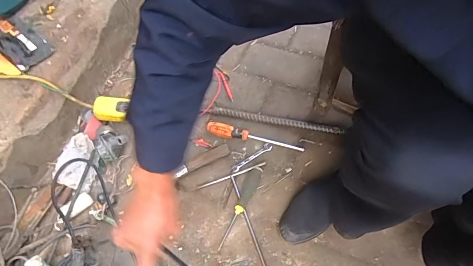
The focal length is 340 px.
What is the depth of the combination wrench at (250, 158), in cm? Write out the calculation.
Edge pixels: (231, 171), (271, 144)
Physical span across the line of sight ~ 11.9 cm
Apparent span = sqrt((271 - 231)**2 + (171 - 144)**2) = 48 px
Depth = focal length * physical span / apparent span = 340 * 11.9 / 48 = 84.3 cm
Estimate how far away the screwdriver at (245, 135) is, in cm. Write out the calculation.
Edge pixels: (206, 126), (304, 150)
Physical span across the line of sight ~ 25.4 cm
Apparent span = sqrt((304 - 206)**2 + (150 - 126)**2) = 101 px
Depth = focal length * physical span / apparent span = 340 * 25.4 / 101 = 85.5 cm
